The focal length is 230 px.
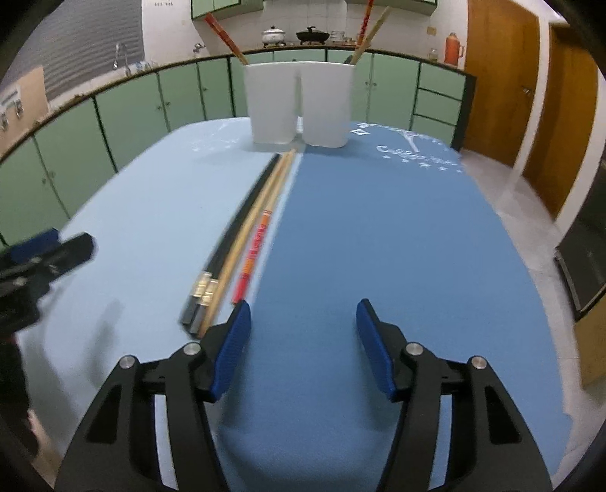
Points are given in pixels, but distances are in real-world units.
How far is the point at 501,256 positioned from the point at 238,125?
455 millimetres

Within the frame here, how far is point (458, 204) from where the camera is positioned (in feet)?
0.701

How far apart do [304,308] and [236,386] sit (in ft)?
0.199

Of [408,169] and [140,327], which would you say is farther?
[408,169]

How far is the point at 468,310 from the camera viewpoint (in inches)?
5.02

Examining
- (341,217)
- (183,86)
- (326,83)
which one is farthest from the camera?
(183,86)

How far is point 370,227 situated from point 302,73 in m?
0.214

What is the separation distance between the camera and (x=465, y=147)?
186.7 centimetres

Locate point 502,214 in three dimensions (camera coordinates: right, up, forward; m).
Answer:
(1.268, 0.212, 1.070)

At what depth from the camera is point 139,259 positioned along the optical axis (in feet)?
0.525

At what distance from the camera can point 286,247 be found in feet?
0.554

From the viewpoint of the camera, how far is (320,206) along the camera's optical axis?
20.4cm

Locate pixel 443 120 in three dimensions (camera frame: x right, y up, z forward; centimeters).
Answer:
(111.0, 101.3, 140.3)

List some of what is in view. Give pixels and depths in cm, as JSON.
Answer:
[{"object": "chopsticks", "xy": [255, 246], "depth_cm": 16.6}, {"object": "darker blue mat", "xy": [398, 235], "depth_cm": 17.9}]

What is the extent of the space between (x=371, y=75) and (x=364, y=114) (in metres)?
0.355

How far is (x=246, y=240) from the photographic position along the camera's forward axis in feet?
0.566

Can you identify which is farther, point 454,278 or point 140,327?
point 454,278

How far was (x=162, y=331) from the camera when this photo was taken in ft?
0.390
